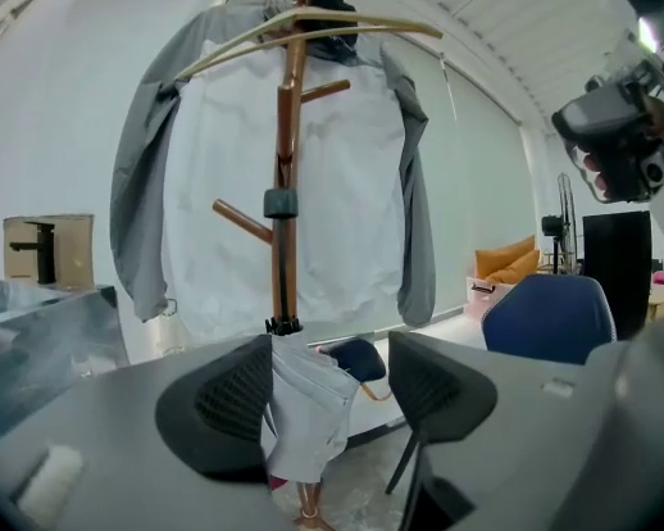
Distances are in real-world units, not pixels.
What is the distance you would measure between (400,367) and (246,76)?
0.447 metres

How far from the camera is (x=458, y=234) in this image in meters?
1.131

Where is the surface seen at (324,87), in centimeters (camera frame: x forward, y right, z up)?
(22.6, -1.2, 27.3)

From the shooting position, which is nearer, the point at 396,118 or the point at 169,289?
the point at 169,289

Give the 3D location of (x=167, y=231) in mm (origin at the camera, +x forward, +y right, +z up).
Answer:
(200, -210, 37)

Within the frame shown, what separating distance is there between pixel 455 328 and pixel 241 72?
1.540 metres

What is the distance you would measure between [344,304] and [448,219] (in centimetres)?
110.3

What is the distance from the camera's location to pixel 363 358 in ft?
0.849

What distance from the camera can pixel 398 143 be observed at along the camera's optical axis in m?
0.281

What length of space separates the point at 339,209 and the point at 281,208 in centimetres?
11.8

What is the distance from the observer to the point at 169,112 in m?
0.193

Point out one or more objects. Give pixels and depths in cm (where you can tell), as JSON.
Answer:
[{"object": "folded grey-white umbrella", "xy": [307, 412]}, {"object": "wooden coat rack", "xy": [289, 168], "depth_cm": 22.5}]

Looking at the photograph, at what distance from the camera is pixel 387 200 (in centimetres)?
30.0

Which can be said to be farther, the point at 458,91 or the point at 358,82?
the point at 458,91

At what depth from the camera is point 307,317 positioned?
339 mm

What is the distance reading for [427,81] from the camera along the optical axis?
957 millimetres

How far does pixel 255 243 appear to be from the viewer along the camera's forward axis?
11.39 inches

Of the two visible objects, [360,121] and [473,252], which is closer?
[360,121]
